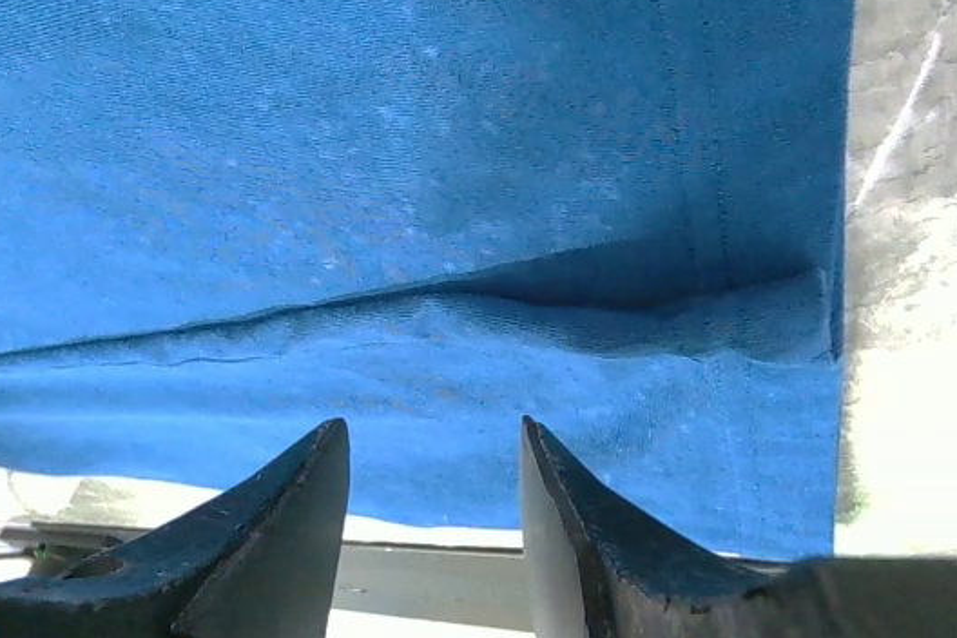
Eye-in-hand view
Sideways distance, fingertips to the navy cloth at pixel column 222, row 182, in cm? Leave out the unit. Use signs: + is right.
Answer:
-5
